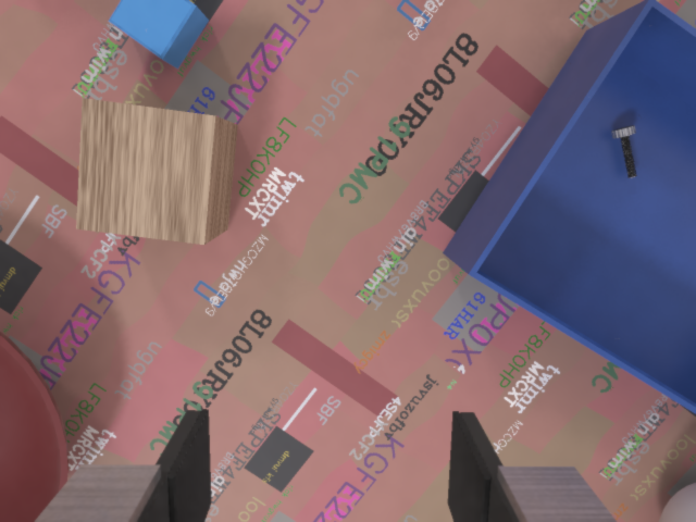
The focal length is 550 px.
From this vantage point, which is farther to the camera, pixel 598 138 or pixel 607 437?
pixel 607 437

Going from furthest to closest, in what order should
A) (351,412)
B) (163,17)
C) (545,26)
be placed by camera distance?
(351,412), (545,26), (163,17)

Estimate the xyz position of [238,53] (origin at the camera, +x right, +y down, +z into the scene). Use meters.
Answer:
(-0.048, -0.091, 0.244)

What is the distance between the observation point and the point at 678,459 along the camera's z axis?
28.5 centimetres

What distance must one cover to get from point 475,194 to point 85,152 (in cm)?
16.5

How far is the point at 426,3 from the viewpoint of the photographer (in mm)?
243

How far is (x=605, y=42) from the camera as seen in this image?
0.703 ft

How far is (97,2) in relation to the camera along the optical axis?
0.24m

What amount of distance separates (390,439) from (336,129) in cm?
15.4

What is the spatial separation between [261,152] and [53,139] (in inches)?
3.65

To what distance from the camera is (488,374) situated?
27.4 centimetres

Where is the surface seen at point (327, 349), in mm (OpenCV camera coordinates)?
(-10, 43, 269)

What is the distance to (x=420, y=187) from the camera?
0.26 m

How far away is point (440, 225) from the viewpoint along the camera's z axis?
26.0 centimetres

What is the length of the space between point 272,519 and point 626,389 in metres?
0.19

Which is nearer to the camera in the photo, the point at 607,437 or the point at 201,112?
the point at 201,112

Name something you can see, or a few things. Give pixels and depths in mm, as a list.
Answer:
- bolt (626,148): 247 mm
- block (154,172): 205 mm
- bin (600,216): 258 mm

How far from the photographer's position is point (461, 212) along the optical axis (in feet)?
0.85
